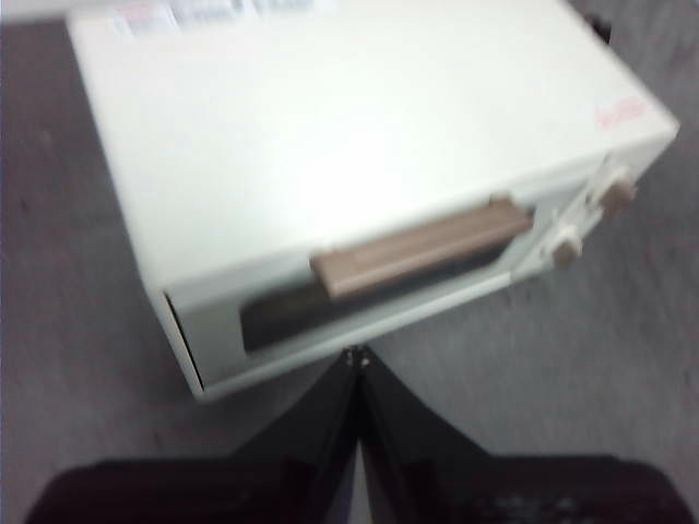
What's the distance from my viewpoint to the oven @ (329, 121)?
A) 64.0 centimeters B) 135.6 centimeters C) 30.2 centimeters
C)

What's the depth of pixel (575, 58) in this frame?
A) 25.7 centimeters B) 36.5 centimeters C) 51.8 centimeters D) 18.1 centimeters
B)

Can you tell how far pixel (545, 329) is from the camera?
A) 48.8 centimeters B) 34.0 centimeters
A)

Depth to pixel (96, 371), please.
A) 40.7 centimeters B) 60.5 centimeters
A)

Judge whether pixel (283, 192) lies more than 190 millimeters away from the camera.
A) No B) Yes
B)

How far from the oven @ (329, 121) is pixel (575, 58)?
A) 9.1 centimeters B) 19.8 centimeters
B)

